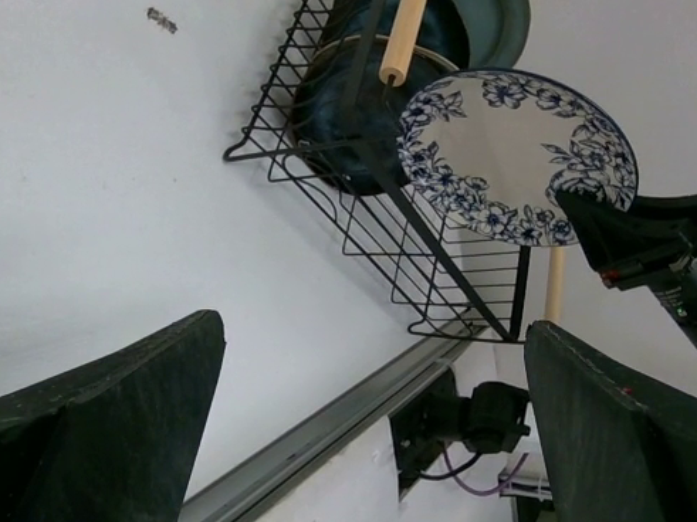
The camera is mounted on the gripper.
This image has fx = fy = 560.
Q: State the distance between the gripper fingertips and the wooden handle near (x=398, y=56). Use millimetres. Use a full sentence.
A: The gap between the jaw tips and the wooden handle near (x=398, y=56) is about 286 mm.
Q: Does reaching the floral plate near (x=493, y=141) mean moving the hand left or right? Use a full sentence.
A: To line up with the floral plate near (x=493, y=141), the gripper must shift right.
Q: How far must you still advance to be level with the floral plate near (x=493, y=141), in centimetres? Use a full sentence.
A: The approach-axis offset between the TCP and the floral plate near (x=493, y=141) is 30 cm.
